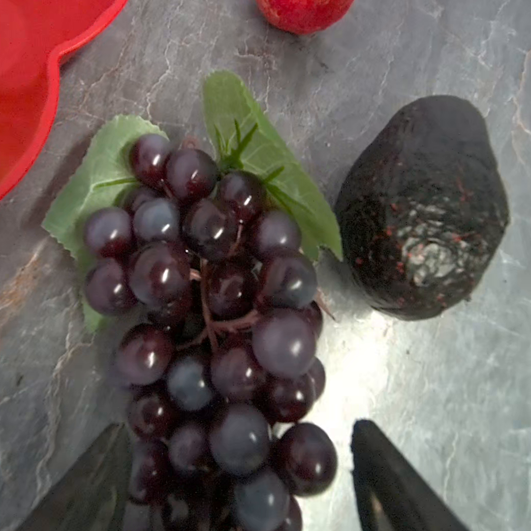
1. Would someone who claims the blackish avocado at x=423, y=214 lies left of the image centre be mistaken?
Yes
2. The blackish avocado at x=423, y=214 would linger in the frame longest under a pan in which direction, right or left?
Right
